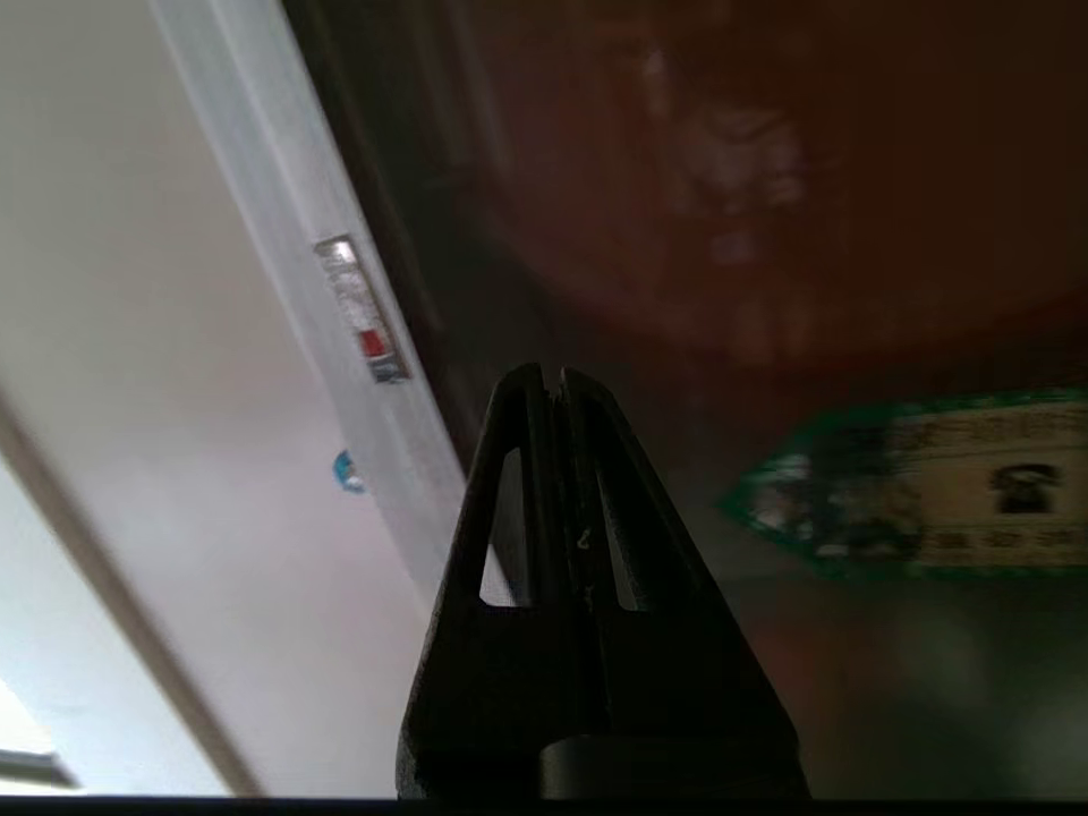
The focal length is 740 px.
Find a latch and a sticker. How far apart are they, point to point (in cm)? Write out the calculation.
Latch: pixel (362, 308), depth ≈ 40.3 cm
Sticker: pixel (962, 489), depth ≈ 34.3 cm
Gap in the image plane ≈ 30.5 cm
Depth gap = 40.3 - 34.3 = 6.0 cm
Straight-line distance = √(gap in the image plane² + depth gap²) = √(30.5² + 6.0²) = 31.1 cm
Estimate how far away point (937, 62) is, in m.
0.29
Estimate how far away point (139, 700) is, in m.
1.13
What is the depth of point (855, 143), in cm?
31.4
